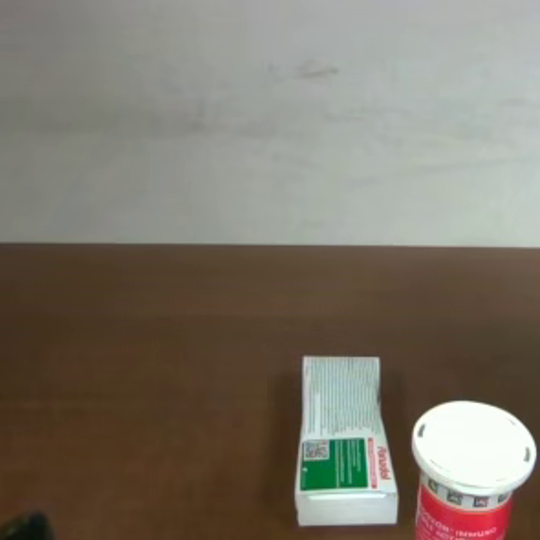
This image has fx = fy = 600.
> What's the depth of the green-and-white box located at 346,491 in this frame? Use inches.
11.6 inches
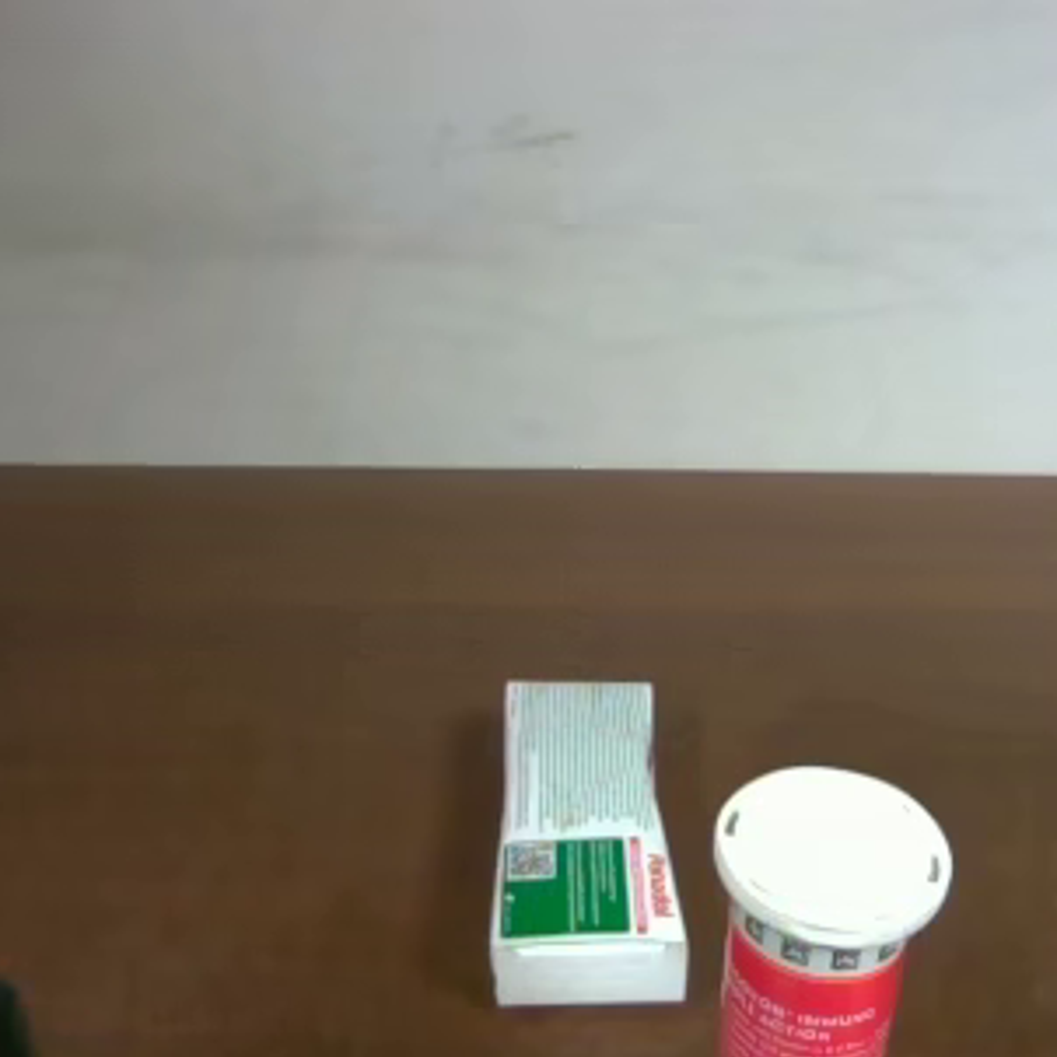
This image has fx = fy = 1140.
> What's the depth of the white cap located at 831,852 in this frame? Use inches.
6.4 inches
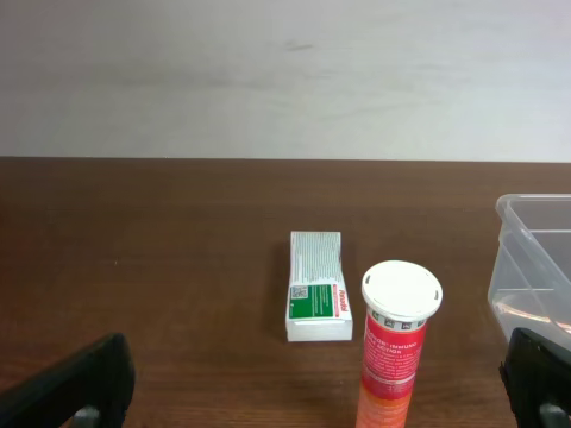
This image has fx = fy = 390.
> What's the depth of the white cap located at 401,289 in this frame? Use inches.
6.4 inches
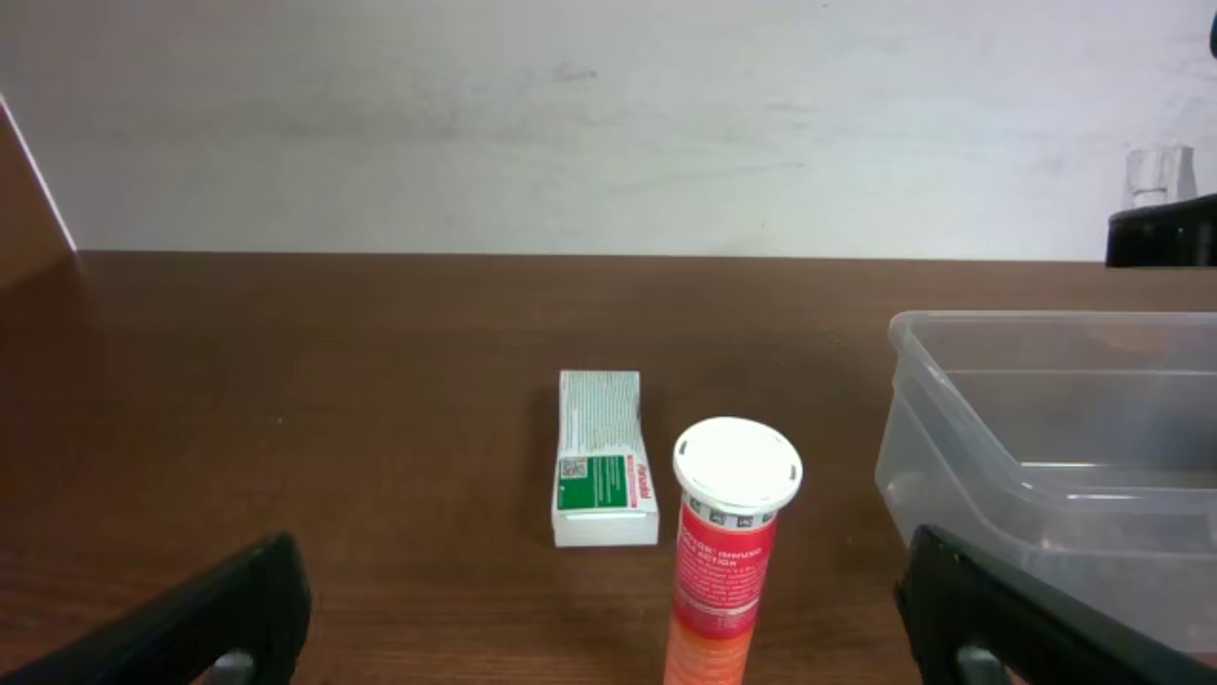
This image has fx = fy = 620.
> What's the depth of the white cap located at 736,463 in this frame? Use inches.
6.4 inches
